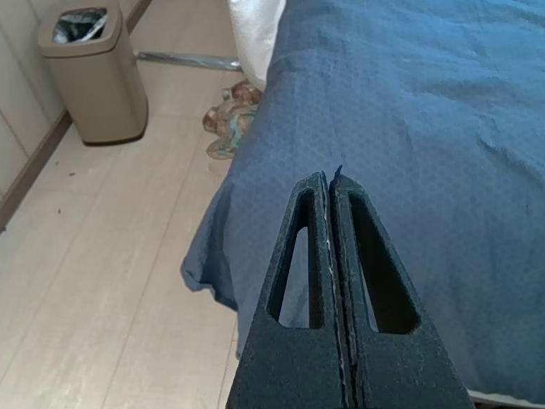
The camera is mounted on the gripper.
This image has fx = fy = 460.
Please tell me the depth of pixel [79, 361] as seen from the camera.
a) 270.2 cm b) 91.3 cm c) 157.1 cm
b

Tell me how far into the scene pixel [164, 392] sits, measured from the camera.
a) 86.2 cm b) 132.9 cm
a

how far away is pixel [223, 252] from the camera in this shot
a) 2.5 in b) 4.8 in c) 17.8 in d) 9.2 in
c

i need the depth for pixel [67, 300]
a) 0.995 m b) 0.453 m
a

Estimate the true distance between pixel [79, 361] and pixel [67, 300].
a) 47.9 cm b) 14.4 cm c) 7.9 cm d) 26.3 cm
b

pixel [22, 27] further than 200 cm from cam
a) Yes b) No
b

